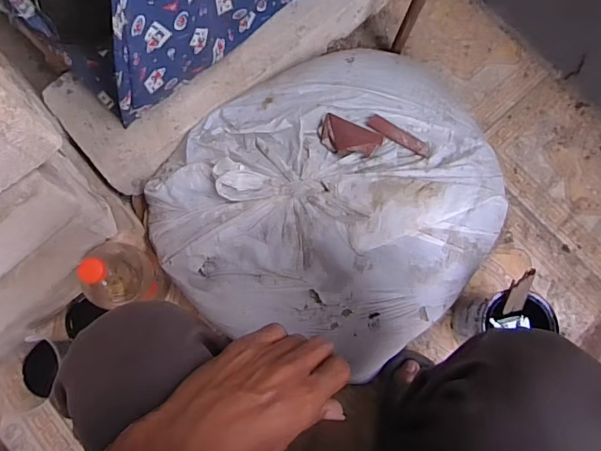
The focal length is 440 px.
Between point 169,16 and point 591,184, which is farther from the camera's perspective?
point 591,184

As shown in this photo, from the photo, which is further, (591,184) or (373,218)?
(591,184)

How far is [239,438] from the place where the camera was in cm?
25.9

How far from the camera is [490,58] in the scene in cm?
81.8

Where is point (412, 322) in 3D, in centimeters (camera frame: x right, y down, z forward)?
(16.2, 14.1, 63.5)

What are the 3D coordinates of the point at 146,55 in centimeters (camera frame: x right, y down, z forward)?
(-18.5, -20.5, 52.6)

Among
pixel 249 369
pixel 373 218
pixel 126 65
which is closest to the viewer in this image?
pixel 249 369

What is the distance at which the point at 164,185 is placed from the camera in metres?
0.67

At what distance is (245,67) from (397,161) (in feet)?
0.94

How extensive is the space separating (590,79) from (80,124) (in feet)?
2.87

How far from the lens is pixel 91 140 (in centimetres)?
67.9

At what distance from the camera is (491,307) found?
610 millimetres

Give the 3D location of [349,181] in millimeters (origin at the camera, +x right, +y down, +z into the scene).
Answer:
(73, -65, 644)

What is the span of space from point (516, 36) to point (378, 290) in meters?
0.57

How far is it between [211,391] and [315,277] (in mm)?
366

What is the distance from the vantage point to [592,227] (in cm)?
74.6

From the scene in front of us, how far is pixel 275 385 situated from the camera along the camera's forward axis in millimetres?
278

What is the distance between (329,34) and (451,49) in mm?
237

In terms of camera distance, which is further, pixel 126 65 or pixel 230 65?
pixel 230 65

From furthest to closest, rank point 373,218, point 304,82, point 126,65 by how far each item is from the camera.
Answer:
point 304,82 > point 373,218 > point 126,65

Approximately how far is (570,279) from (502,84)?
1.209 feet

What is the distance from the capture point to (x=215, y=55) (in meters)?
0.65

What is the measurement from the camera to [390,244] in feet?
2.09
